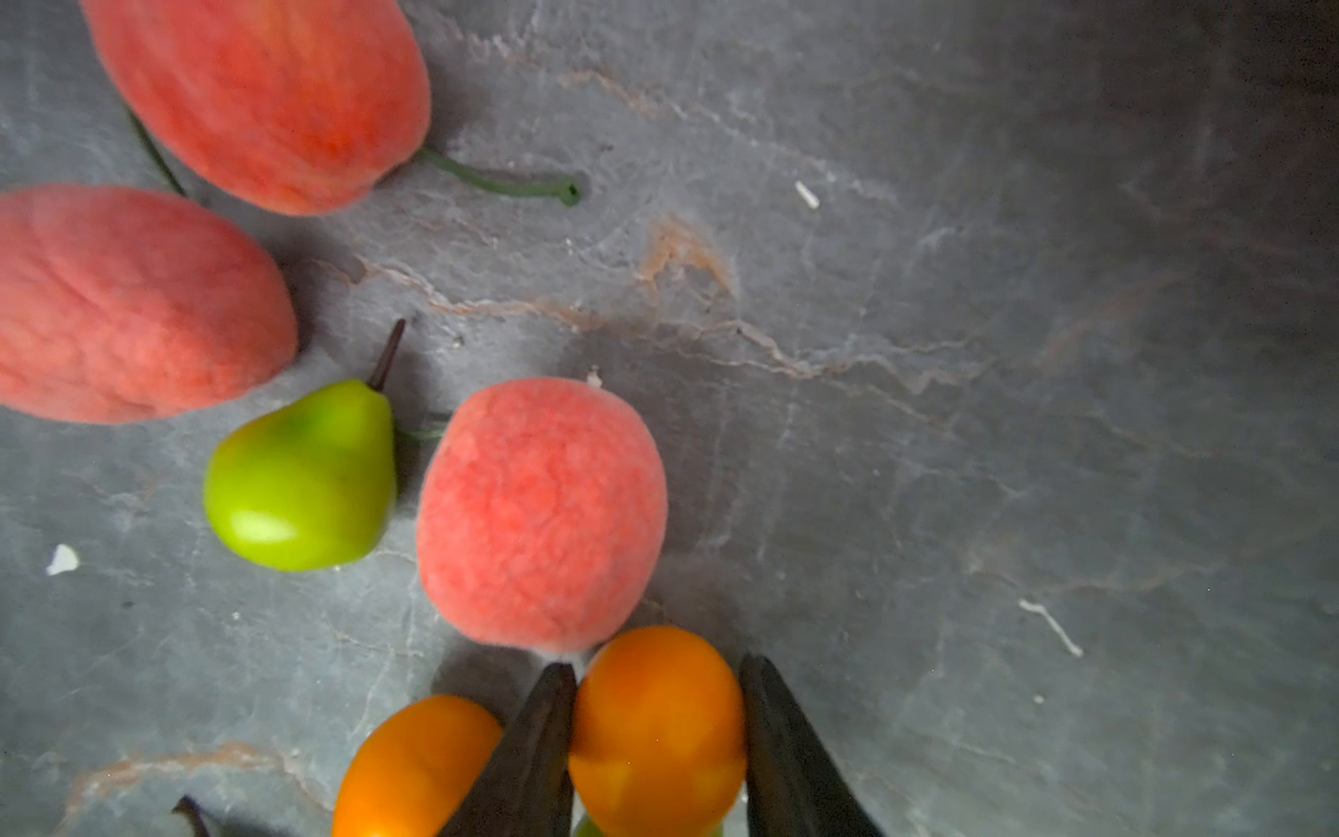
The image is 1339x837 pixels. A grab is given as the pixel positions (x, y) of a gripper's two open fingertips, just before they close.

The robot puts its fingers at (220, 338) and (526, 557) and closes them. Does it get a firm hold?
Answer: No

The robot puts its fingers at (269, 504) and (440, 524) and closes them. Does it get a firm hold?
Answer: Yes

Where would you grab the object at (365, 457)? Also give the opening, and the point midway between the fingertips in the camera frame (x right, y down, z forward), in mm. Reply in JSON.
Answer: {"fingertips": [[334, 609], [411, 259]], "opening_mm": 74, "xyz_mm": [-59, 6, 98]}

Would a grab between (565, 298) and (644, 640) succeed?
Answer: Yes

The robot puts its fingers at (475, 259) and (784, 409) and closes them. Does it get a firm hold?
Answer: No

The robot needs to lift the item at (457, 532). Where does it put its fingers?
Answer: [[461, 347], [693, 605]]

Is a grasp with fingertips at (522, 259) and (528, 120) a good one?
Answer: Yes

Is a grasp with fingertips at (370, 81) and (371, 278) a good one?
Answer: No

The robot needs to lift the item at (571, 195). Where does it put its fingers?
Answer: [[523, 266], [534, 114]]

